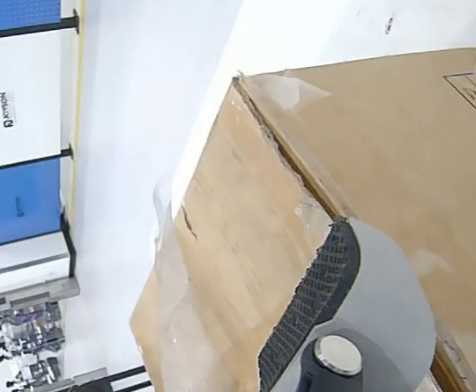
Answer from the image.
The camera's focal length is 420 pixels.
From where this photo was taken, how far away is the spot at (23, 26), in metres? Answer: The camera is 2.741 m from the spot at (23, 26).
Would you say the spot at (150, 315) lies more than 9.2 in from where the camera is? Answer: Yes
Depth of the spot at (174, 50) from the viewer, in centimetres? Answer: Around 187.0 cm.
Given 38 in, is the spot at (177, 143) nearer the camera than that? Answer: No
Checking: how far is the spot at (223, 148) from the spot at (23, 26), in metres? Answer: ~3.180 m
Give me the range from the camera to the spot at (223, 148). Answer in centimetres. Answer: Around 22.2 cm.
